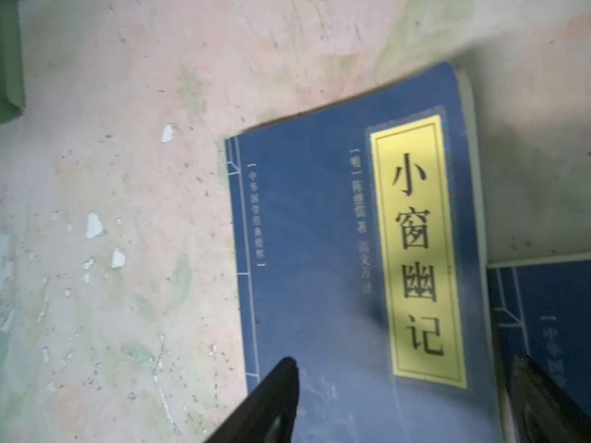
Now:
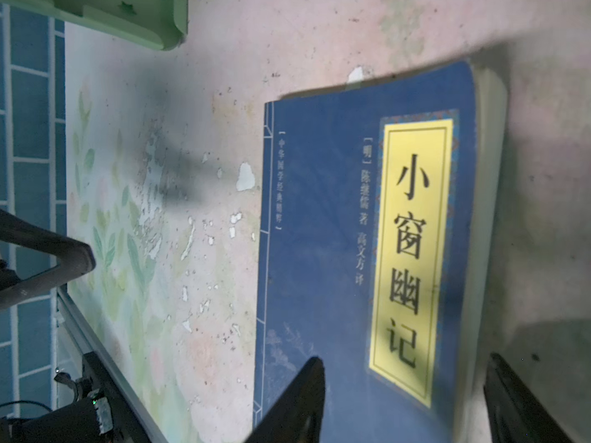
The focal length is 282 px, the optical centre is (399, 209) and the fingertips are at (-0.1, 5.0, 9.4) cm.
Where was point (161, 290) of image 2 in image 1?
[18, 362]
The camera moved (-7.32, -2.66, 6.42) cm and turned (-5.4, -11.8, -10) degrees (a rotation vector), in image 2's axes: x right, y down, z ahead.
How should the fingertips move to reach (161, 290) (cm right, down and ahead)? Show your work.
In image 1: (18, 362)
Lens distortion: small, but non-square pixels can throw off triangulation
Estimated depth ≈ 25.5 cm
Right of the camera ≈ -21.6 cm
Down from the camera ≈ 6.9 cm
From the fingertips = (right, down, depth) - fingertips = (-21.6, 6.9, 25.5) - (-0.1, 5.0, 9.4) = (-21.5, 1.9, 16.1) cm
Is that point where the fingertips would close? no
